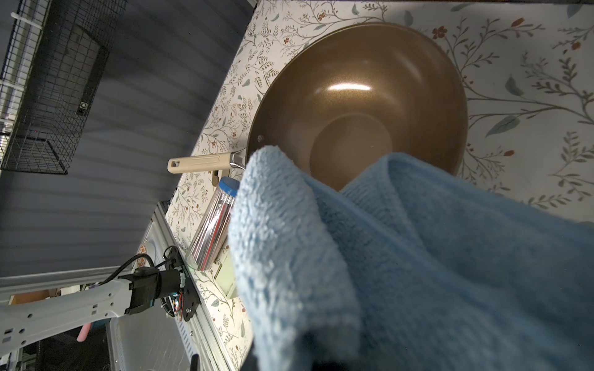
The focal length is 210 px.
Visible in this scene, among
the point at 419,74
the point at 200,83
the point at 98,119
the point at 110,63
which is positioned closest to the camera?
the point at 419,74

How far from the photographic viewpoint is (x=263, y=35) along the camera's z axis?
22.26 inches

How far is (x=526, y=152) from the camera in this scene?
22.9cm

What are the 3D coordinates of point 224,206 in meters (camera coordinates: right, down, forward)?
(-0.138, 0.050, 0.452)

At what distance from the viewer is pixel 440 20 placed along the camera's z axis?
0.996 ft

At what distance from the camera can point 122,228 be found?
0.726 metres

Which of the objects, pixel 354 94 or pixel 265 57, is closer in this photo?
pixel 354 94

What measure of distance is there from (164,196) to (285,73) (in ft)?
2.133

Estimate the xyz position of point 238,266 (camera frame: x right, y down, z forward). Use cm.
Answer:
(-1.5, 2.4, 6.4)

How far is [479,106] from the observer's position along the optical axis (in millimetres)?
261

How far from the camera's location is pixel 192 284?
22.07 inches

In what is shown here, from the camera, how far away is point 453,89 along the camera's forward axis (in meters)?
0.209

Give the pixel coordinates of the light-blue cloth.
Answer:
[418,257]

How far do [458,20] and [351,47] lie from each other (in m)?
0.147

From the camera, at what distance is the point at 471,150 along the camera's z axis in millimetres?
258

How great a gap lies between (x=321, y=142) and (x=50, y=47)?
59.2cm

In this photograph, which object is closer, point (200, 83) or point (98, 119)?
point (98, 119)

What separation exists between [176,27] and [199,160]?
383mm
